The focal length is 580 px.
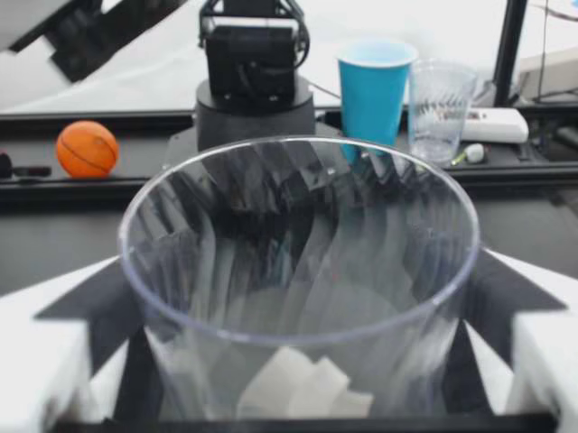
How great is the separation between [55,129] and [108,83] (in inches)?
6.01

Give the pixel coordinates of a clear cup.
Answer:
(440, 107)

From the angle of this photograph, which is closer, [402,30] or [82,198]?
[82,198]

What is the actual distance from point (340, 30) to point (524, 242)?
440 mm

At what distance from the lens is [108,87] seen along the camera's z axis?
84.4 cm

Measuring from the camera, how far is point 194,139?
64.6cm

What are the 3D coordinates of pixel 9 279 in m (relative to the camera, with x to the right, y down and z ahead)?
(-0.254, 0.057, 0.492)

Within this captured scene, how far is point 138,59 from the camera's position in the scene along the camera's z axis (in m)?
0.880

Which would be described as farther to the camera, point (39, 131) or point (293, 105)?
point (39, 131)

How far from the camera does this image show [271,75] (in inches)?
21.03

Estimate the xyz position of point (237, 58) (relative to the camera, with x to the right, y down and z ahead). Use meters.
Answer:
(-0.063, -0.140, 0.519)

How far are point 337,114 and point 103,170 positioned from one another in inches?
11.49

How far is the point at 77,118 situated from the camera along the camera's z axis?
0.725m

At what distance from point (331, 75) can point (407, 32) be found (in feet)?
0.400

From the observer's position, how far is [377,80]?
0.623 meters

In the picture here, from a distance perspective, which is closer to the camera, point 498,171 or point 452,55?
point 498,171

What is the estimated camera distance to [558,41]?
96.4cm

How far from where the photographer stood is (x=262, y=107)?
0.549 metres
